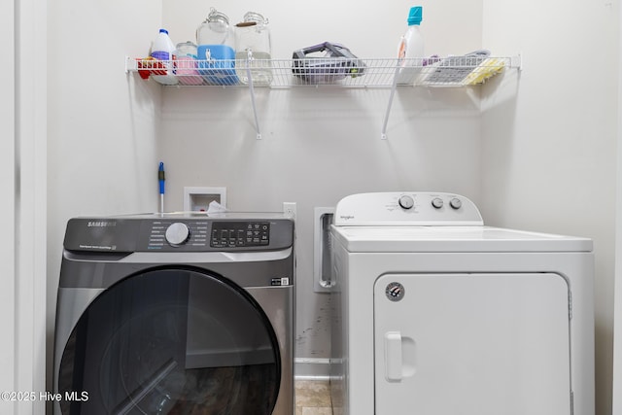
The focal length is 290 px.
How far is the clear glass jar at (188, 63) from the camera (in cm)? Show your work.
Endpoints: (182, 42), (191, 85)
Physical size ≈ 20.0 cm
Size in the image = √((191 - 182)² + (85 - 42)²) = 44 px
Distance = focal length · physical size / size in the image = 290 · 20.0 / 44 = 131.8 cm
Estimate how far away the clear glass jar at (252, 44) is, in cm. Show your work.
Endpoints: (251, 11), (255, 85)
Physical size ≈ 35.0 cm
Size in the image = √((255 - 251)² + (85 - 11)²) = 74 px
Distance = focal length · physical size / size in the image = 290 · 35.0 / 74 = 137.2 cm
